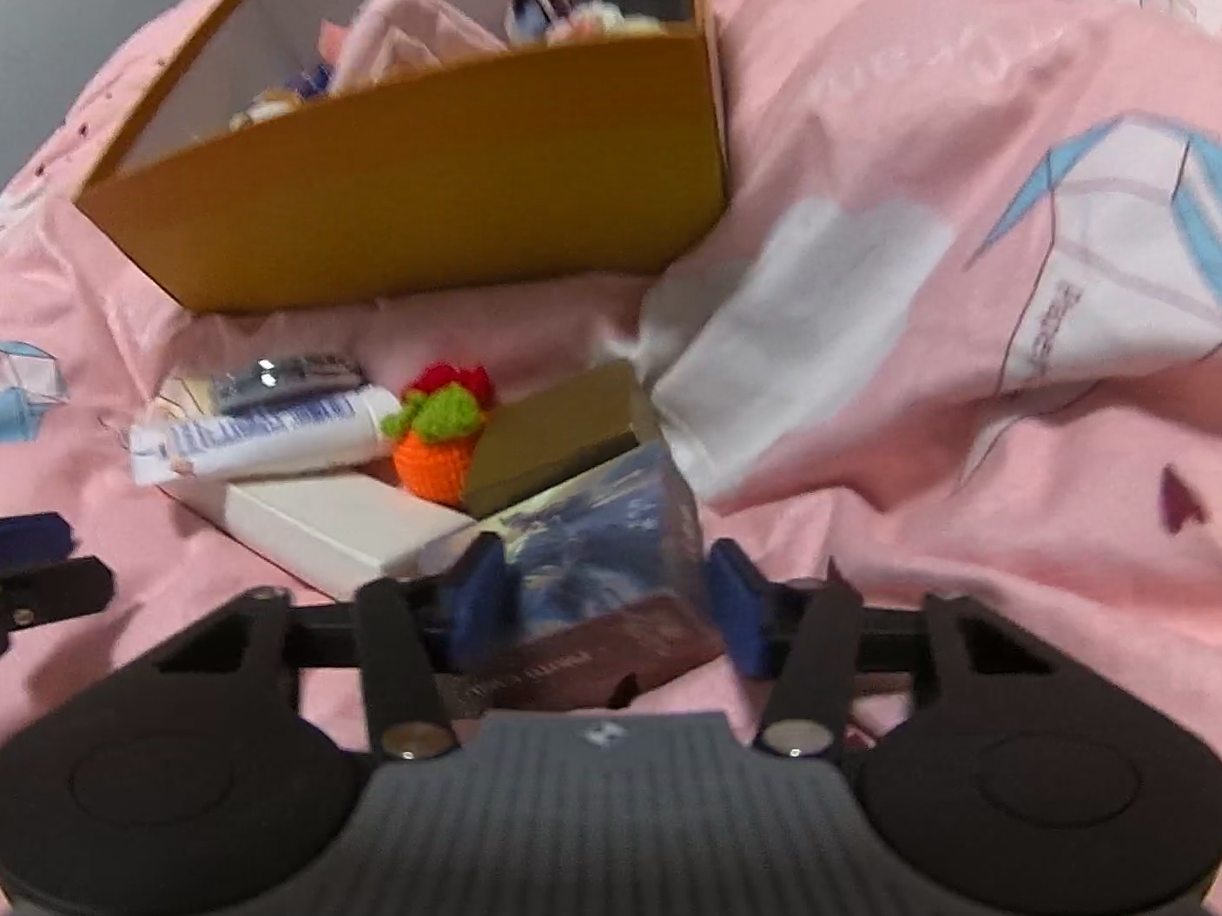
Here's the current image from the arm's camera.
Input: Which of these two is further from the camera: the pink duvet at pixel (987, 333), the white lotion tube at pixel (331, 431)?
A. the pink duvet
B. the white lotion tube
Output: B.
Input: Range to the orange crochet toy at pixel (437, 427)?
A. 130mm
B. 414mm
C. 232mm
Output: C.
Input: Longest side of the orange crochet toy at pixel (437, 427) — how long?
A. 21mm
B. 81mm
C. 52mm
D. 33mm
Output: C.
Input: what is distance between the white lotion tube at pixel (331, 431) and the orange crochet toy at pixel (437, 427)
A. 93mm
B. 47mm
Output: B.
